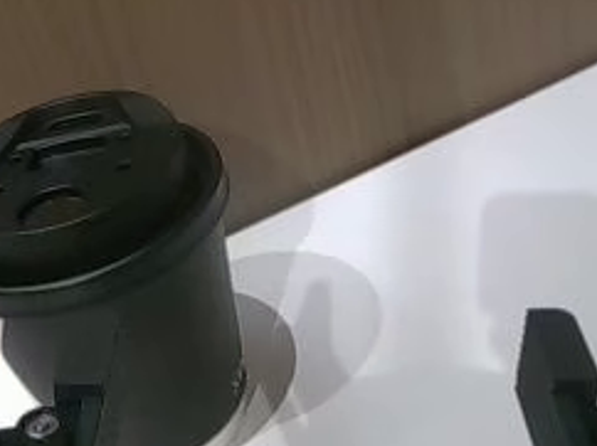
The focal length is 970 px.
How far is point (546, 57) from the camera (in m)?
0.475
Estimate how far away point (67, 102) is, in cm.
30.8
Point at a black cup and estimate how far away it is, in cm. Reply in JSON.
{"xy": [77, 230], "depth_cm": 25.6}
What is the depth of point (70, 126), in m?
0.299
